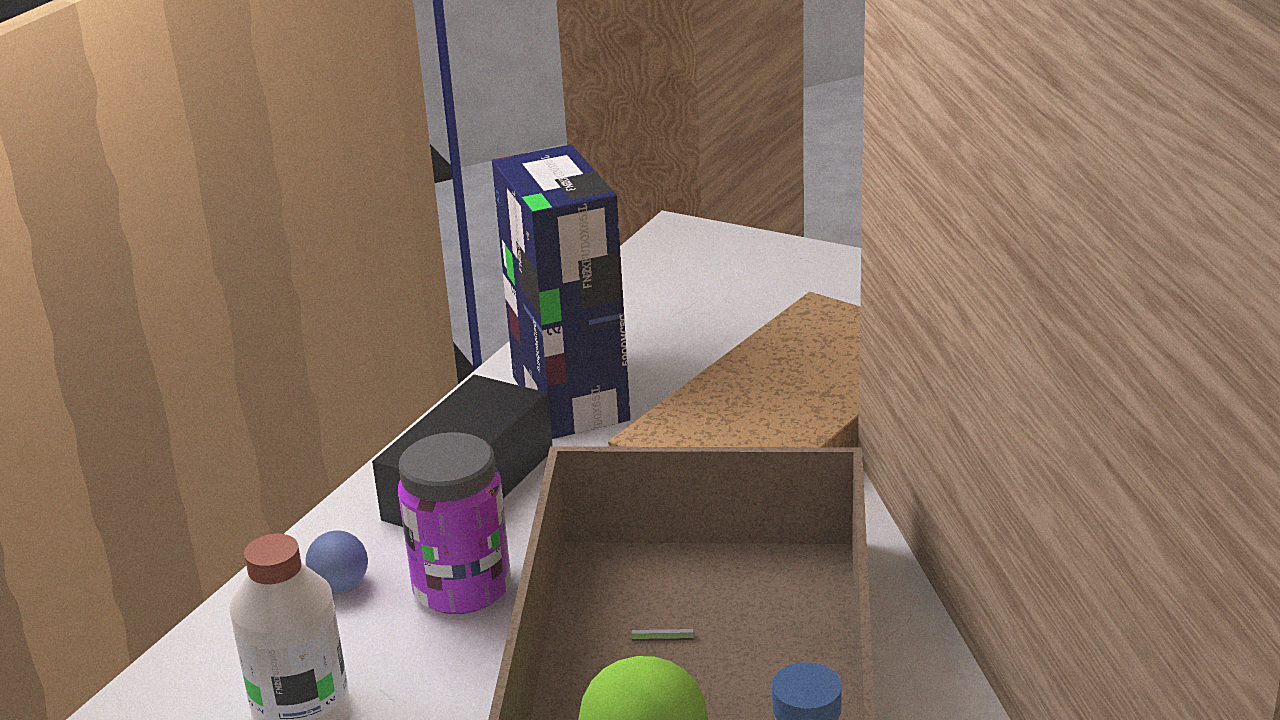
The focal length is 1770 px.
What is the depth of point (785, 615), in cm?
109.9
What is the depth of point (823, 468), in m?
1.131
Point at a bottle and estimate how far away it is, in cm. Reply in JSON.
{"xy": [288, 636], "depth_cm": 98.6}
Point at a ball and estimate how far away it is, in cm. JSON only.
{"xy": [338, 559], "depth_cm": 112.3}
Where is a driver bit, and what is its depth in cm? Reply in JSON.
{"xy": [662, 635], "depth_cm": 108.1}
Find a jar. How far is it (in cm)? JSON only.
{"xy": [454, 523], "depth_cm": 107.9}
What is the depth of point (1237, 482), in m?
0.704
